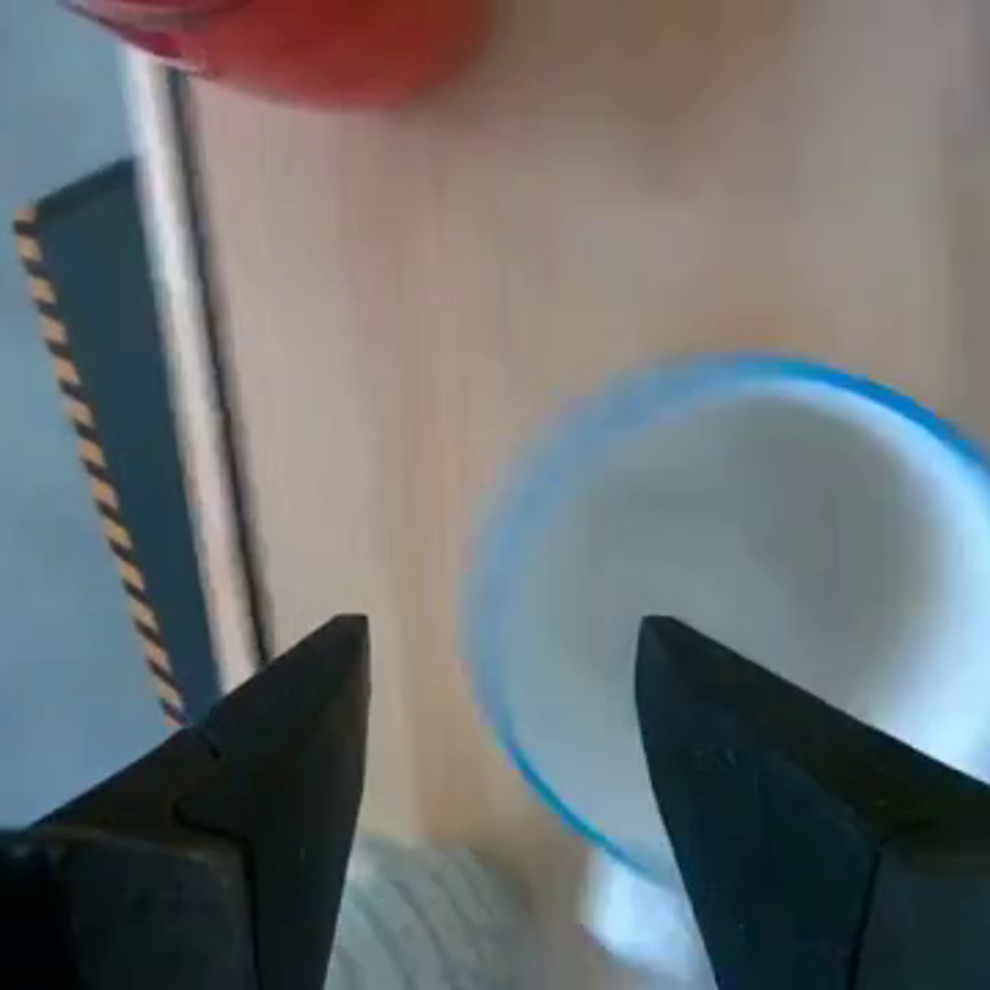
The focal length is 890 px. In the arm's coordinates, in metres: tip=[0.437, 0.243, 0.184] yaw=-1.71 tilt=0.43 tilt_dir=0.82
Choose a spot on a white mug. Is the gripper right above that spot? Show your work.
White mug: pixel (749, 496)
Where the gripper would land: (657, 522)
Gap right in the picture: about 0.023 m
Gap up in the picture: about 0.008 m
Picture right, in the arm's axes = (cos(yaw), sin(yaw)) = (cos(-1.71), sin(-1.71)) = (-0.139, -0.990)
Picture up, in the arm's axes = (-sin(yaw), cos(yaw)) = (0.990, -0.139)
Move = gap right * picture right + gap up * picture up = 0.023 * (-0.139, -0.990) + 0.008 * (0.990, -0.139) = (0.005, -0.024) m
New position = tip + move = (0.437, 0.243) + (0.005, -0.024) = (0.442, 0.219) m
Distance to move = sqrt(0.005^2 + (-0.024)^2) = 0.025 m
Lined up (within 0.02 m)? 0.025 >= 0.02, so no
